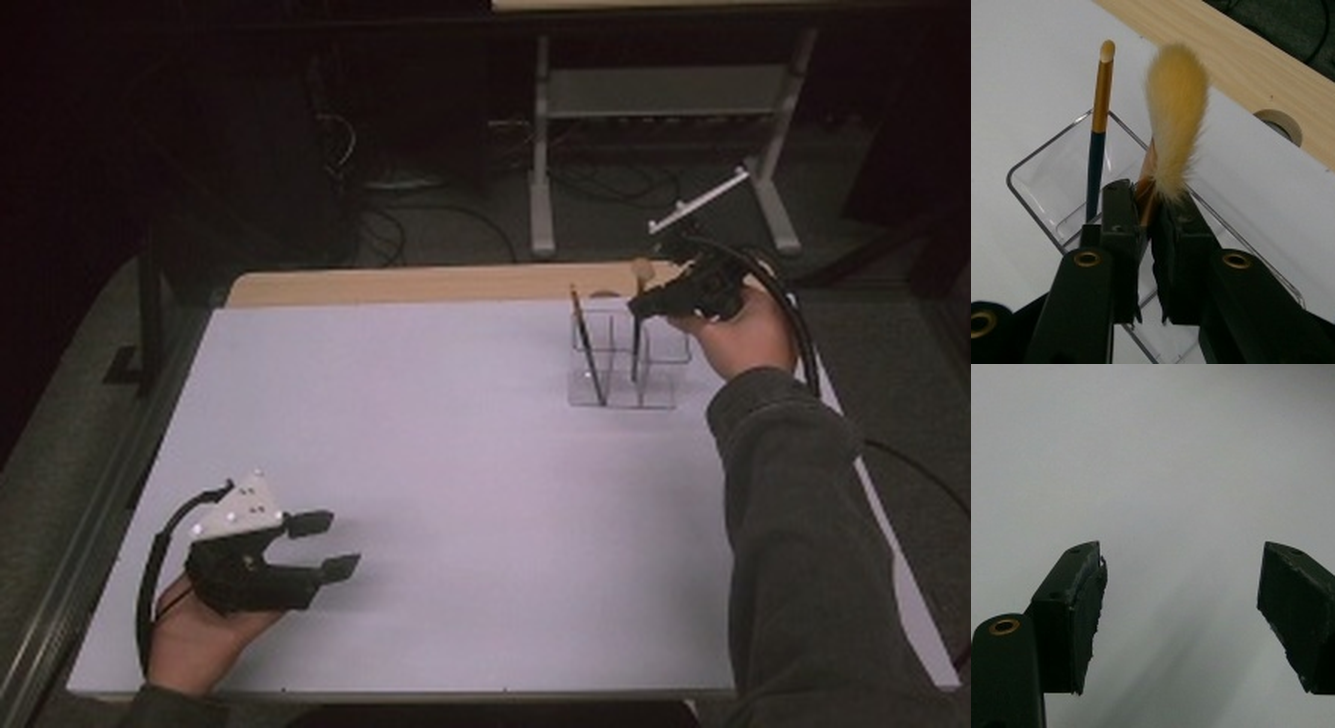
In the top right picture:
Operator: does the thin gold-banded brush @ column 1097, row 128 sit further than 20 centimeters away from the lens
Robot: no
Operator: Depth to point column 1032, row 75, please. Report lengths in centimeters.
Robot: 29.4 centimeters
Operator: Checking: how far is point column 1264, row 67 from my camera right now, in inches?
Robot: 13.5 inches
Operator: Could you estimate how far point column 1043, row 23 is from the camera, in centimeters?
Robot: 31.9 centimeters
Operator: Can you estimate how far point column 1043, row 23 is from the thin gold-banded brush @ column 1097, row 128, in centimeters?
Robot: 22.2 centimeters
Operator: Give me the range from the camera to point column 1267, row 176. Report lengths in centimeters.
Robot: 27.1 centimeters
